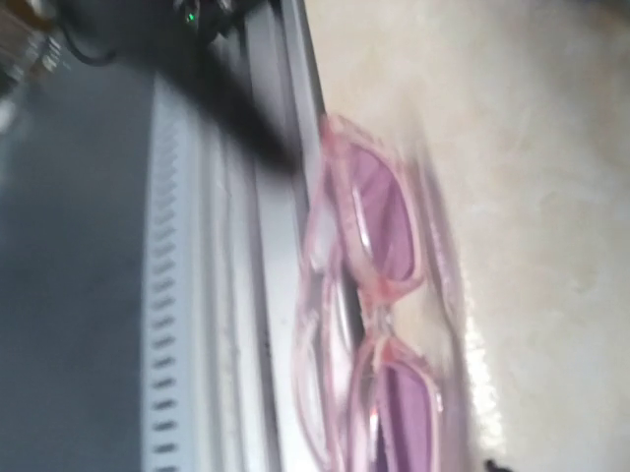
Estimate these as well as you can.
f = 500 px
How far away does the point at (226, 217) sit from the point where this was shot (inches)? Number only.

10.0

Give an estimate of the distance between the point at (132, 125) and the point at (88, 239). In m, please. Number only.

0.091

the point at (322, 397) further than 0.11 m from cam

yes

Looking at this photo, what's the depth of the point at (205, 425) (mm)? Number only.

216

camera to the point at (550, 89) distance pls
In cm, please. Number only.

17.0

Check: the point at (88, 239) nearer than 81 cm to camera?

yes

